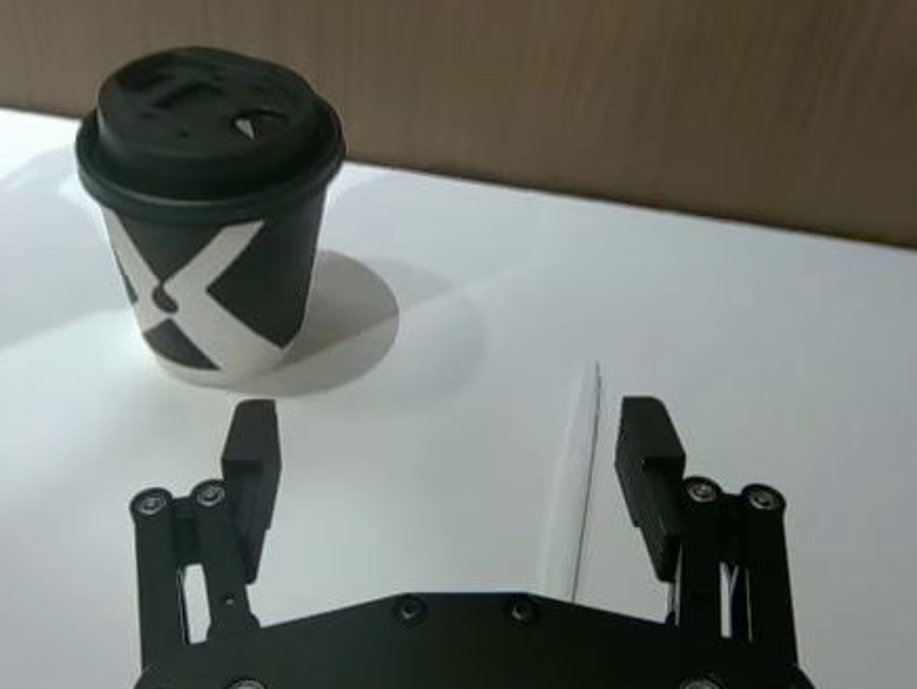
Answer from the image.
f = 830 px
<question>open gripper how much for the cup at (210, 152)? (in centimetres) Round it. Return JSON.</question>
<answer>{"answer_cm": 8}</answer>
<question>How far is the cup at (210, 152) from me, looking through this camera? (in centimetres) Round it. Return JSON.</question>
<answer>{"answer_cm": 25}</answer>
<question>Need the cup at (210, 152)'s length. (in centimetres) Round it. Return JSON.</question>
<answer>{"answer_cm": 11}</answer>
